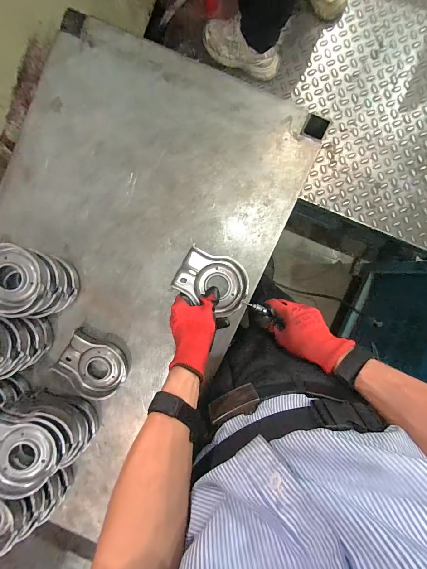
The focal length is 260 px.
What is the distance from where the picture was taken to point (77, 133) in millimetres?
446

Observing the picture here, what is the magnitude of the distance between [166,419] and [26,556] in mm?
1788

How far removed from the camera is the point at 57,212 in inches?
18.12

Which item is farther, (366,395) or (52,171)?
(52,171)

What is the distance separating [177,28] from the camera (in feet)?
2.678

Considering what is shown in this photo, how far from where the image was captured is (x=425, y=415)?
29.0 cm

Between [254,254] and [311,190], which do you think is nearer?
[254,254]

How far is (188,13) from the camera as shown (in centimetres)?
79.0

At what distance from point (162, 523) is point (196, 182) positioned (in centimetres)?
44.9

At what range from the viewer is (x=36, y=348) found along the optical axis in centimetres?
44.8

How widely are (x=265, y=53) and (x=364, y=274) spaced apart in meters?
0.913

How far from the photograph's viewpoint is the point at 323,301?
121.0cm

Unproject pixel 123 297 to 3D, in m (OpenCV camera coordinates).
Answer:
(-0.163, 0.023, 0.466)

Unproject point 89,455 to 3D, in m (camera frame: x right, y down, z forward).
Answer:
(-0.241, 0.332, 0.497)

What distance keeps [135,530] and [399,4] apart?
1422mm

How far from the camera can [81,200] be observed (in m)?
0.455

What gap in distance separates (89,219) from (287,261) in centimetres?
88.9

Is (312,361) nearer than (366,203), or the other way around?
(312,361)

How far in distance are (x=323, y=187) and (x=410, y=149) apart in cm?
29.6

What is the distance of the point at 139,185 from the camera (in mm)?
451

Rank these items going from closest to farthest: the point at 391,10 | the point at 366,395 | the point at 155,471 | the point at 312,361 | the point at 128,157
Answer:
the point at 155,471
the point at 366,395
the point at 312,361
the point at 128,157
the point at 391,10

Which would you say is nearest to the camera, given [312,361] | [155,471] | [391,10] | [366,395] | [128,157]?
[155,471]

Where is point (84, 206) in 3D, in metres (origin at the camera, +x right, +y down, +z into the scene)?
(-0.230, -0.138, 0.455)
